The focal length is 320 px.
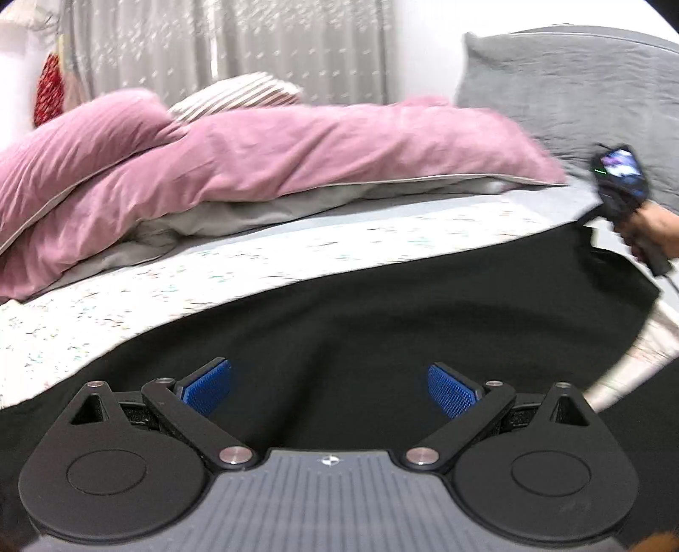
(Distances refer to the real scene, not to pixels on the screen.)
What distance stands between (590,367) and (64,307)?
1.999ft

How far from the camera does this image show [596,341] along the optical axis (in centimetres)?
21.5

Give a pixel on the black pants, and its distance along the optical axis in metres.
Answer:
(425, 297), 0.279 metres

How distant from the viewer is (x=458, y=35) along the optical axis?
4.001 ft

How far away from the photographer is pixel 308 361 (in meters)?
0.226

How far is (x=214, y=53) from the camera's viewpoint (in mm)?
1465

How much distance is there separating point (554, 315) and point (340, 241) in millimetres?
286

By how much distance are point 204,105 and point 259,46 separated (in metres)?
1.355

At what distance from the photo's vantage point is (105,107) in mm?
353

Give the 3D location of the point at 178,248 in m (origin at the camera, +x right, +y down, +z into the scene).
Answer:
(-0.241, -0.072, 0.459)

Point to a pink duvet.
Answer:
[255, 161]

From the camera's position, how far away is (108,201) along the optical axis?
37.2 centimetres

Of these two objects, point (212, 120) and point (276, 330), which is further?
point (212, 120)

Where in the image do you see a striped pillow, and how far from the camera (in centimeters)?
(234,96), 70.2 centimeters

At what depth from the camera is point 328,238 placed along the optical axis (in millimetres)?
443

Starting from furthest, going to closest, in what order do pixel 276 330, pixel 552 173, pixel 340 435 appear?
pixel 552 173
pixel 276 330
pixel 340 435

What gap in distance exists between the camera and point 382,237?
44.5 cm

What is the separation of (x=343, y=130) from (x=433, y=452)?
1.764 ft

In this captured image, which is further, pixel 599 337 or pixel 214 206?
pixel 214 206

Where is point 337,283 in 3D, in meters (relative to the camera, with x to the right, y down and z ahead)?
(0.006, -0.010, 0.311)
